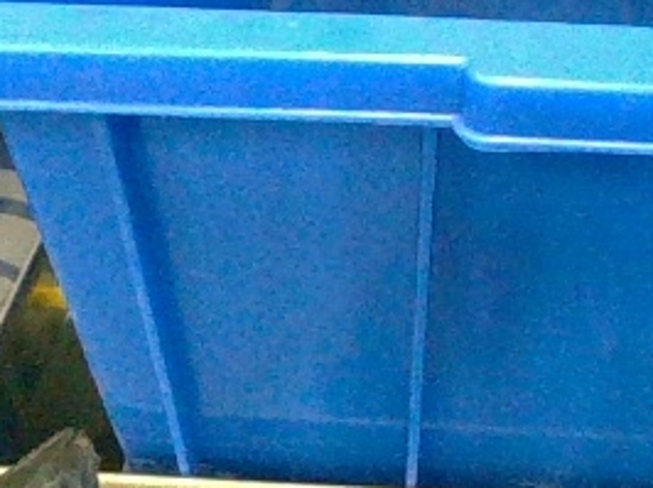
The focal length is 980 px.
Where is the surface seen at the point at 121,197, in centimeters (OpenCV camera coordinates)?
(-4.1, -0.9, 20.4)

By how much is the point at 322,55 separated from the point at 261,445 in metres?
0.138

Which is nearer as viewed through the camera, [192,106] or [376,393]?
[192,106]

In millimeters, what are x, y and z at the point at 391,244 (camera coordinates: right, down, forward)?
(14, 0, 209)

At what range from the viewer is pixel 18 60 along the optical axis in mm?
175

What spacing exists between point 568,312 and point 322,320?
0.057 m

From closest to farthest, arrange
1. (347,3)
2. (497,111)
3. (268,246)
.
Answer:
1. (497,111)
2. (268,246)
3. (347,3)

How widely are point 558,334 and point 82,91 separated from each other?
11.9cm

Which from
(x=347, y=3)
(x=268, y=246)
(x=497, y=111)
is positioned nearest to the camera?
(x=497, y=111)

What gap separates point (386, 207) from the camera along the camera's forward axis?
0.659ft

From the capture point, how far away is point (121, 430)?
0.907ft

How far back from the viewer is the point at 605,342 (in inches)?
8.86

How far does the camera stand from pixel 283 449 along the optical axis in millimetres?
273

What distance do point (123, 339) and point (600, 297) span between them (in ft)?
0.378

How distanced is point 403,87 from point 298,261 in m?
0.061

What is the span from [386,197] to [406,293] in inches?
1.21

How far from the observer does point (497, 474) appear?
0.893 ft

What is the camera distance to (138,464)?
0.289m

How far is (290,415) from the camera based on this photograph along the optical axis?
26.2 centimetres

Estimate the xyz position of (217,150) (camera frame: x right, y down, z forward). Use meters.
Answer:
(-0.021, -0.018, 0.195)

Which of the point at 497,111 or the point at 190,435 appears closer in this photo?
the point at 497,111

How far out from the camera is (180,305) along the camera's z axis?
0.235 meters
